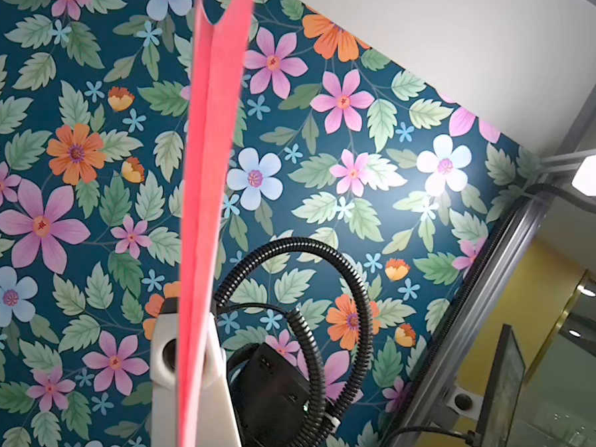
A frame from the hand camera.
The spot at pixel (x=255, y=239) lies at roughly 698 mm from the camera.
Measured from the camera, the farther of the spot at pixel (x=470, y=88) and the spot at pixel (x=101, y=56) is the spot at pixel (x=470, y=88).
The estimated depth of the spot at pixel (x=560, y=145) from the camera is 820 mm.
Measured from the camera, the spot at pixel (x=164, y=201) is 661 mm away.
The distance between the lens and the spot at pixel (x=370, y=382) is 751 mm.
